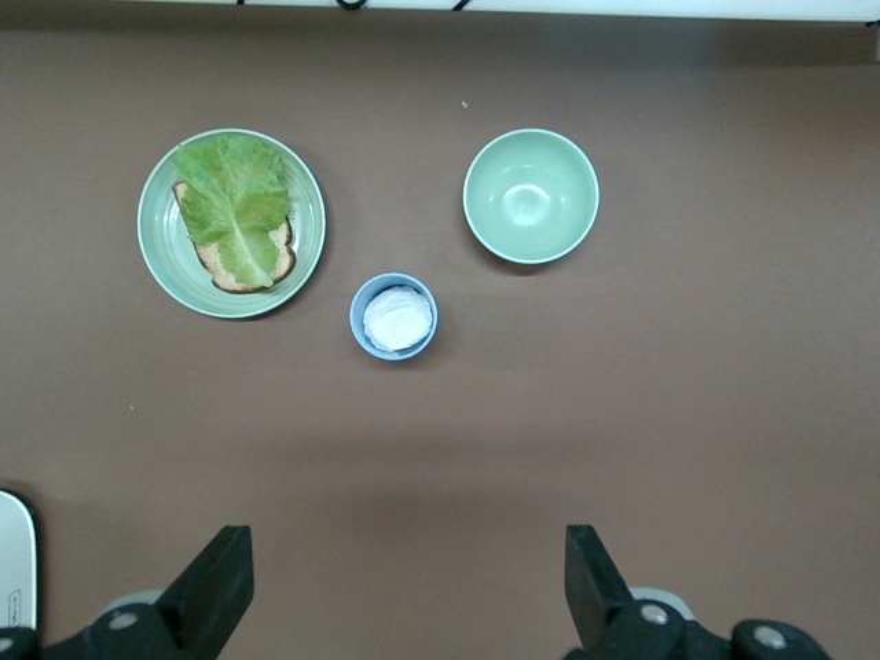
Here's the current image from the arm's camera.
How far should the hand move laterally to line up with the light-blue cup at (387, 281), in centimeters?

5 centimeters to the left

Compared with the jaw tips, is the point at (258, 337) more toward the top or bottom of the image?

top

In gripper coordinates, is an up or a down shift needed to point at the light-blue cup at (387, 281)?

up

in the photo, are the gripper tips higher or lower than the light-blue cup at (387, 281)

lower

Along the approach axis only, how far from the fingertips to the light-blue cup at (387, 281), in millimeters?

362 millimeters

